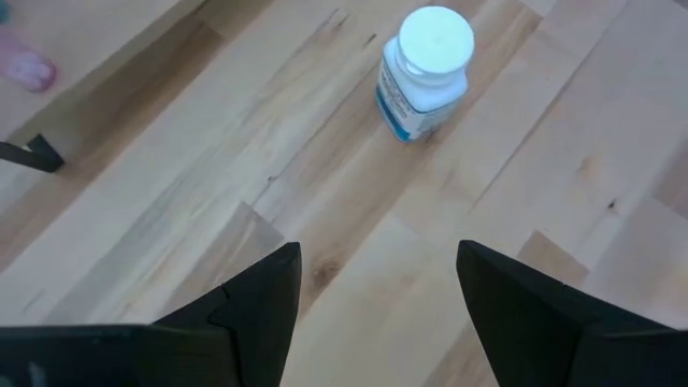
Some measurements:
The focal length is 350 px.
### how far r the fingers from the white cap
Use mm. Answer in JSON.
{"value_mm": 128}

### Left or right of the claw is the small white-capped bottle? Answer in JSON.
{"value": "right"}

### Up or down in my own frame, to aim at the small white-capped bottle? Answer in JSON.
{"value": "up"}

### Tell me how much farther the gripper must advance to line up with the small white-capped bottle. Use mm. Answer in JSON.
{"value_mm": 93}

